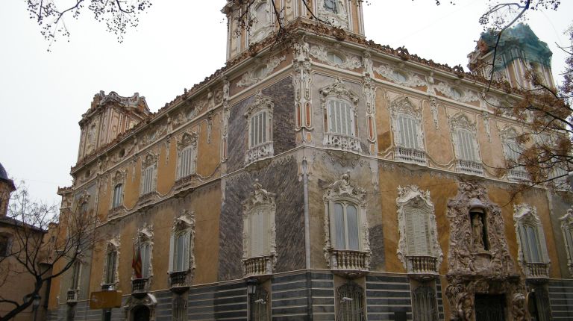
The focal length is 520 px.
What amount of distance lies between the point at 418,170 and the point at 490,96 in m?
7.85

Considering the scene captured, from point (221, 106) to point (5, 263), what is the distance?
28.5m

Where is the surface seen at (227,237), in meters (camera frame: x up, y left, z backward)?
(-3.29, 2.52, -22.36)

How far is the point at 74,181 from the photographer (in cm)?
4022

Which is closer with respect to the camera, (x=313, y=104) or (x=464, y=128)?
(x=313, y=104)

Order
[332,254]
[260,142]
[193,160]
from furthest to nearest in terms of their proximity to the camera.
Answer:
1. [193,160]
2. [260,142]
3. [332,254]

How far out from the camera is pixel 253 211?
2131 cm

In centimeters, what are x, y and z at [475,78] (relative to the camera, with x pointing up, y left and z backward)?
(415, -962, -2639)

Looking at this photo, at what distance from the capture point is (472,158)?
25.1m

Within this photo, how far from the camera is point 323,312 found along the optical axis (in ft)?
58.6

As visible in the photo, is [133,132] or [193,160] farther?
[133,132]

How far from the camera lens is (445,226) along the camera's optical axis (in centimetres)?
2238

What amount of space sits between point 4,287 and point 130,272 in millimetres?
20029

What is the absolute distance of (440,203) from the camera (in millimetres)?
22703

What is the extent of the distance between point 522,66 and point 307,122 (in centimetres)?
1881

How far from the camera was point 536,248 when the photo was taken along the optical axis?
25.1m

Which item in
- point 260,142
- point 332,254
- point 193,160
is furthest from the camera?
point 193,160

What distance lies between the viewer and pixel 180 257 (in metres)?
25.3

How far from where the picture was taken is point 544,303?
78.8 ft

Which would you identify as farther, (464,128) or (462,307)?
(464,128)

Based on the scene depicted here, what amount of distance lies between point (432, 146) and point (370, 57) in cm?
496

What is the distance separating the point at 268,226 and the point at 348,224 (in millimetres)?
3121

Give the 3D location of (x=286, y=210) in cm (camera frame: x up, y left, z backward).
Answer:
(-192, -1, -1975)
